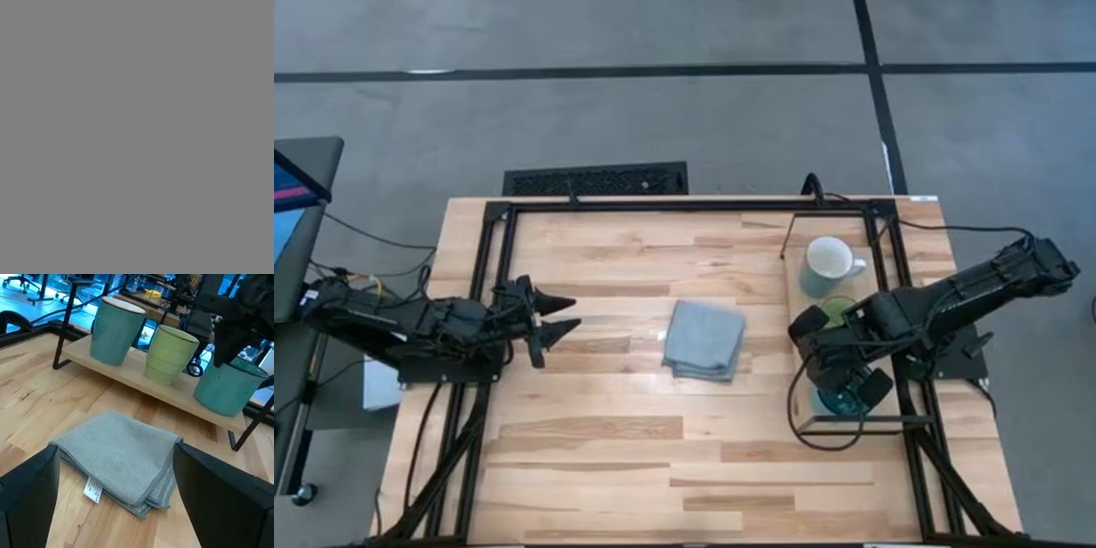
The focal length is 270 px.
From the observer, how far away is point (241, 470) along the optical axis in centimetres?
8.6

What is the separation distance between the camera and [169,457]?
1.322ft

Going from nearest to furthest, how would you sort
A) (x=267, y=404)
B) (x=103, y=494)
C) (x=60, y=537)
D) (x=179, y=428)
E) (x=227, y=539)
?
(x=227, y=539)
(x=60, y=537)
(x=103, y=494)
(x=267, y=404)
(x=179, y=428)

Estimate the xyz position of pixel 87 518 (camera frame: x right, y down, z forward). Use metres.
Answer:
(-0.053, 0.117, 0.290)

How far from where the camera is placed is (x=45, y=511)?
8.1 centimetres

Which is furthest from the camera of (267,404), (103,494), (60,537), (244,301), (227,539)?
(267,404)

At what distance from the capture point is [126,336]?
0.55m

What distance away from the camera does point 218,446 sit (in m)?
0.55

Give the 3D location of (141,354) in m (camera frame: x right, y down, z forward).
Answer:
(0.009, -0.150, 0.732)

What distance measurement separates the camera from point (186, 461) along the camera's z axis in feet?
0.32

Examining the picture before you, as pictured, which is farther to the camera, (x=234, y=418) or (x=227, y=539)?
(x=234, y=418)

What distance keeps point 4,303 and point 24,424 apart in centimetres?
397.7

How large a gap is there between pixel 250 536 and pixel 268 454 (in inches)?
23.36

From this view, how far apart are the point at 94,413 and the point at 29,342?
29.9cm

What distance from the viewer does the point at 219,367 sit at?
53.8 cm

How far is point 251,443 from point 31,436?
0.47 metres

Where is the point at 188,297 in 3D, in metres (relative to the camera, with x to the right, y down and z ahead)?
(0.342, -0.790, 1.961)

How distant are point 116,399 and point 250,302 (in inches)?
11.11

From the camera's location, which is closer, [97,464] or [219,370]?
[97,464]

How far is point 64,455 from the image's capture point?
341 millimetres

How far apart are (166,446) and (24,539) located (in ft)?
1.15

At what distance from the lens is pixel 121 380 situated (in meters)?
0.55

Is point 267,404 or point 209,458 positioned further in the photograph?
point 267,404
